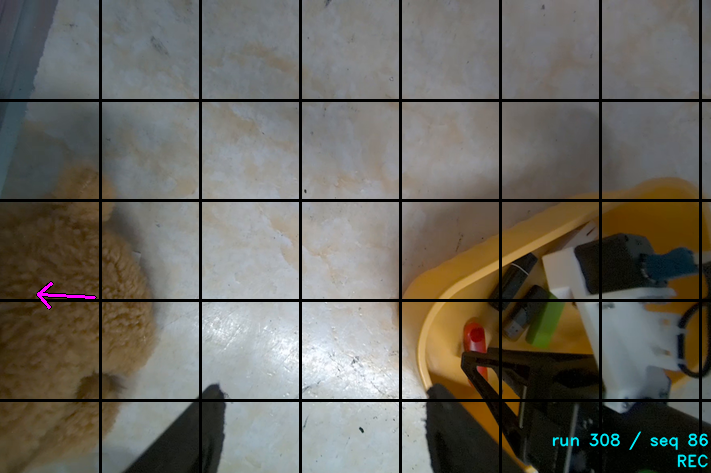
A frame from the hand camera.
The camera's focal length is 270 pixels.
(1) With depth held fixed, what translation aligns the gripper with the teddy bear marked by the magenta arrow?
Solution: That's 14.7 cm left and 0.5 cm up.
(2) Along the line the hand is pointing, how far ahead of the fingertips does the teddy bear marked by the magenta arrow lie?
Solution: Around 4.9 cm to go.
